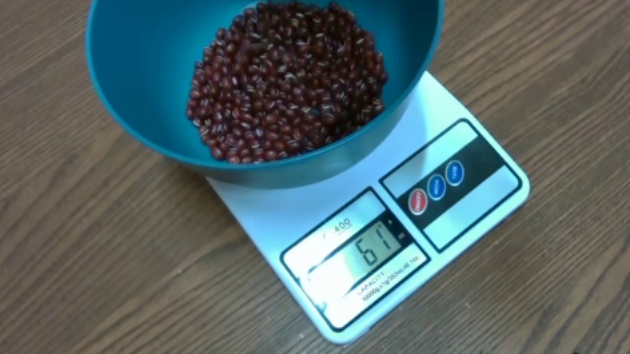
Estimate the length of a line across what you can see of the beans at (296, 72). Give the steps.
Actual span ≈ 11.7 cm
Edges: (191, 119), (372, 39)
Apparent span = √((372 - 191)² + (119 - 39)²) = 198 px
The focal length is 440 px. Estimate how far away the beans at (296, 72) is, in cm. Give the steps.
Distance = focal length · actual span / apparent span = 440 · 11.7 / 198 = 26.0 cm
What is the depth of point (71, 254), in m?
0.28
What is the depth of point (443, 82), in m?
0.30
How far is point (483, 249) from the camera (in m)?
0.26
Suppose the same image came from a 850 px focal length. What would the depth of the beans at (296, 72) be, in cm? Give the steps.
Distance = focal length · actual span / apparent span = 850 · 11.7 / 198 = 50.2 cm
